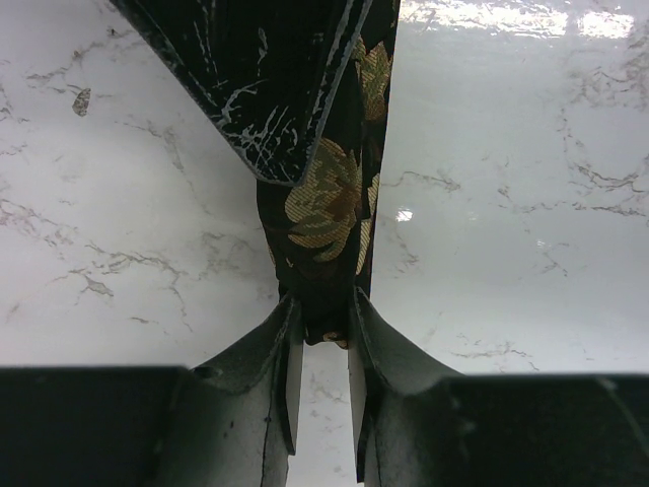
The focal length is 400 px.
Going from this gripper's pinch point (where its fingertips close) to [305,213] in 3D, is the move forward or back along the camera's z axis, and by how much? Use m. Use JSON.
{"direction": "back", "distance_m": 0.032}

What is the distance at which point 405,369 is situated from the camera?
0.07m

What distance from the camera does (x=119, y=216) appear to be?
0.514ft

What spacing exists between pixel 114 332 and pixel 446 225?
144mm

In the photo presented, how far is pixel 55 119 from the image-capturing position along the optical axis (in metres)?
0.15

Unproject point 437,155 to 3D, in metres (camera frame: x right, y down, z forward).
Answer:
(0.039, -0.033, 0.146)

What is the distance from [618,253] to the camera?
5.92 inches

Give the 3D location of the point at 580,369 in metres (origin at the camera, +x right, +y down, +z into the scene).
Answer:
(0.103, 0.051, 0.161)

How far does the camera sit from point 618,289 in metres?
0.15

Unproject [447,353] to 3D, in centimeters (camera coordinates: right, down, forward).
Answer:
(4.8, 4.4, 16.2)

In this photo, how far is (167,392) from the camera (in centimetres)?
3.7

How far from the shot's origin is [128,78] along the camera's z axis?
145 mm

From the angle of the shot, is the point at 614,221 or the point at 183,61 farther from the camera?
the point at 614,221

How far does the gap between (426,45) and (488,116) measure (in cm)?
3.3

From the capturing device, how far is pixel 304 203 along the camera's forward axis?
11.6 centimetres

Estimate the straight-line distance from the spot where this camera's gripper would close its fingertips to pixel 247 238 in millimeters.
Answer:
38

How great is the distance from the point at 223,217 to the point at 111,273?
54 millimetres

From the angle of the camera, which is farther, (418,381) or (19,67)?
(19,67)

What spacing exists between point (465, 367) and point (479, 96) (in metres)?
0.11

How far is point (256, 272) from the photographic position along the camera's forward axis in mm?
159

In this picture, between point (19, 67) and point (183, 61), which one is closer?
point (183, 61)

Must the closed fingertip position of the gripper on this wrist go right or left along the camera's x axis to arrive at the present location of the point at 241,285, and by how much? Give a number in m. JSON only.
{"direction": "left", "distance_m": 0.034}

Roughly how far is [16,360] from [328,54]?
190mm

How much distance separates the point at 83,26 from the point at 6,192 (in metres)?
0.07

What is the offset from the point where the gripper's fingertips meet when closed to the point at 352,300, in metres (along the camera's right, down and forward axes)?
(0.009, -0.001, -0.021)
